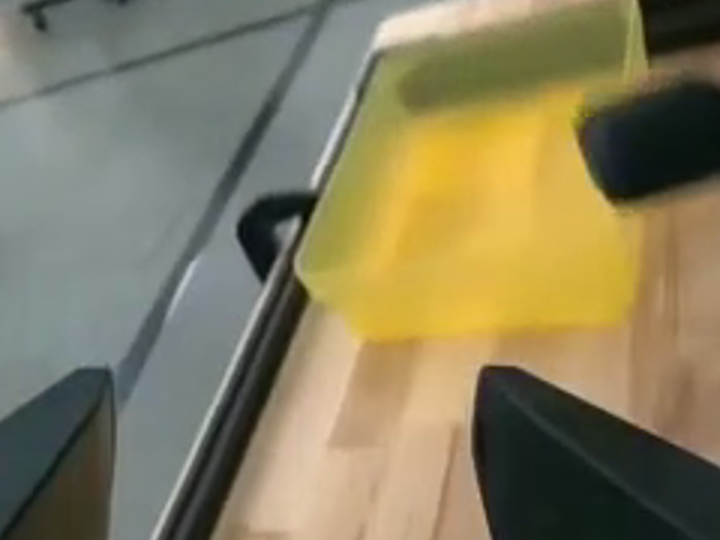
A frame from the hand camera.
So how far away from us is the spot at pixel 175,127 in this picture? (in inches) 123.4 inches
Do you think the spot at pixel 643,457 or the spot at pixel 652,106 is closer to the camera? the spot at pixel 643,457
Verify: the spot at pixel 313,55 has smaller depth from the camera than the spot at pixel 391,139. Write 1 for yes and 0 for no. 0
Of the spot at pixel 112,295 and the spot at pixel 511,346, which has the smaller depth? the spot at pixel 511,346
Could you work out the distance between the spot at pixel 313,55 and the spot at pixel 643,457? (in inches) 122.8 inches
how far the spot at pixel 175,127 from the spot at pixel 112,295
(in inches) 32.6 inches
